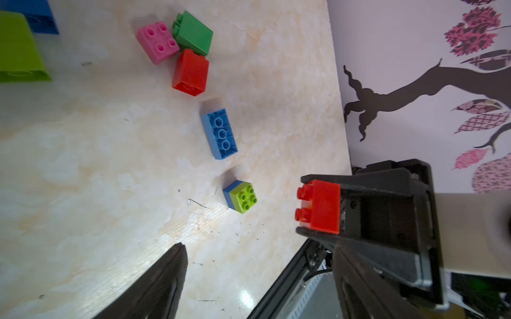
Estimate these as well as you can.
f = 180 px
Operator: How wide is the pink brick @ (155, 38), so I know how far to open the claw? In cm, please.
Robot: 3.6 centimetres.
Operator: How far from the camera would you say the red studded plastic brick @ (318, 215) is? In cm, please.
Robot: 12.5 centimetres.
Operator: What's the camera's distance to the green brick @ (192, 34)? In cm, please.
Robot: 22.0 centimetres.
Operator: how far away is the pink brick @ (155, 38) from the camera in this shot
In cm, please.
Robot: 20.3 centimetres.
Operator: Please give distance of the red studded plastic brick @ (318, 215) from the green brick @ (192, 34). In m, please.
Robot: 0.235 metres.
